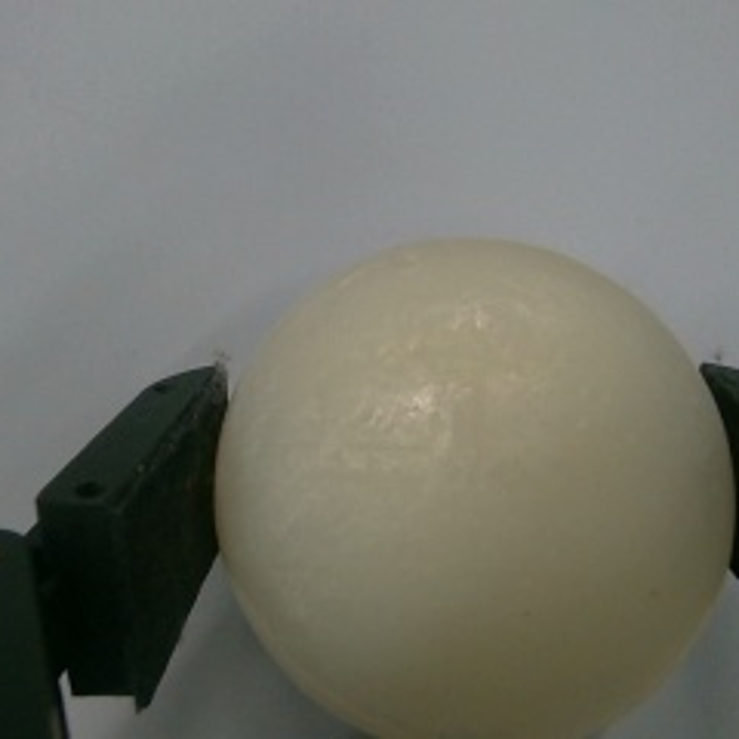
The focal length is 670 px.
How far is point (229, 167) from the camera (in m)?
0.137
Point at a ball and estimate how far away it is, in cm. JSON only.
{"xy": [475, 500], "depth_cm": 7.0}
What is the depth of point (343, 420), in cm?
7.4
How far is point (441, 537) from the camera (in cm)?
6.9
